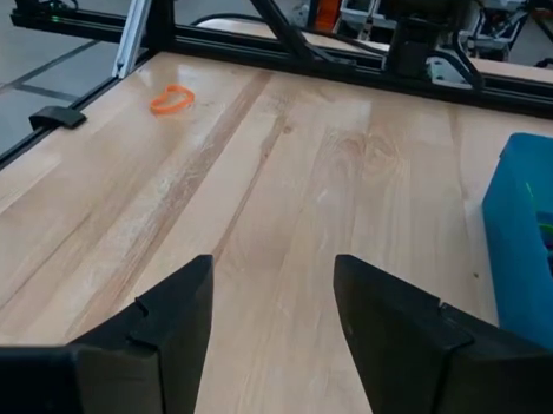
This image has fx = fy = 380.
(1) How far ahead of the fingertips is the small shallow teal-blue plastic bin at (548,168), measured along the gripper's pointing direction?
Solution: approximately 8.6 inches
(2) How far must the arm move sideways so the gripper is aligned with the small shallow teal-blue plastic bin?
Solution: 10.1 inches to the right
